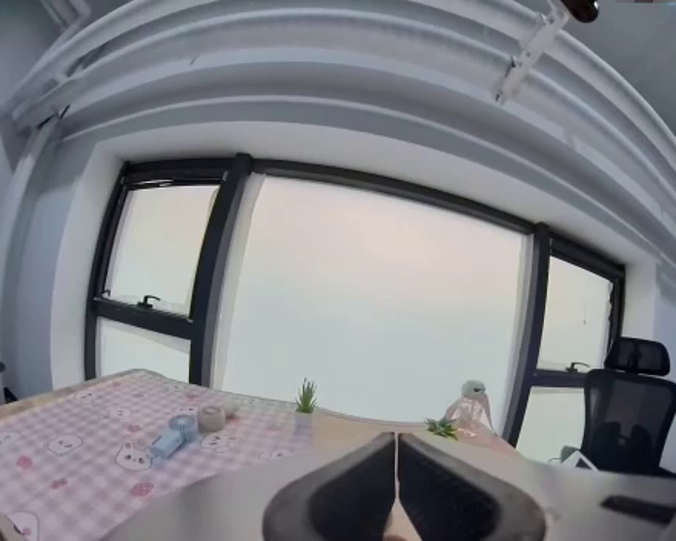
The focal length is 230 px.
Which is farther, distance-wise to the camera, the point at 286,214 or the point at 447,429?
the point at 286,214

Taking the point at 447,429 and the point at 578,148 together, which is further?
the point at 578,148

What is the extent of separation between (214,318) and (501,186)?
150.4 centimetres

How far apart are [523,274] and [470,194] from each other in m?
0.553

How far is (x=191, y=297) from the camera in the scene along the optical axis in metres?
1.089

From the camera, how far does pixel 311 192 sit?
49.19 inches

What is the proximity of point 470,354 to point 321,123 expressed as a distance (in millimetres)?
1282

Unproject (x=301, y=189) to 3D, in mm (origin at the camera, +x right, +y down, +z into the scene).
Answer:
(-196, -425, 1257)

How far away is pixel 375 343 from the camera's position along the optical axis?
1.067 metres

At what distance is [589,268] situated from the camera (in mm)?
992

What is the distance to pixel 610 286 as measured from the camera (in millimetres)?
977

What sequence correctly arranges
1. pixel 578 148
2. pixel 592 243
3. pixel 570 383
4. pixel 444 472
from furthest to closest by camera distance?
pixel 592 243 > pixel 570 383 > pixel 578 148 > pixel 444 472

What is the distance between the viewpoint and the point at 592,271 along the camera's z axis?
99.4 centimetres

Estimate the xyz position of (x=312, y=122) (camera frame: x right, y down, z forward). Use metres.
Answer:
(-0.123, -0.607, 0.926)

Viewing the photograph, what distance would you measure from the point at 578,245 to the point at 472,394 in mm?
1327

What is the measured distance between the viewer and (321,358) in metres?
1.073

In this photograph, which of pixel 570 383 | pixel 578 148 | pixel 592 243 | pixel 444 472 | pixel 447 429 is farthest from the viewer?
pixel 592 243

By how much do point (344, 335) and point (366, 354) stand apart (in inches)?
5.42

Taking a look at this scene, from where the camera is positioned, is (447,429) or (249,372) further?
(249,372)

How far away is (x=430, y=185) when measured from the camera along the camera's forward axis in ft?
3.672

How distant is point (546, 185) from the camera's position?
32.18 inches

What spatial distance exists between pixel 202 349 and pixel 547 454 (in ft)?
7.024

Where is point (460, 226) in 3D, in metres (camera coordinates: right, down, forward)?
(0.646, -0.261, 1.156)
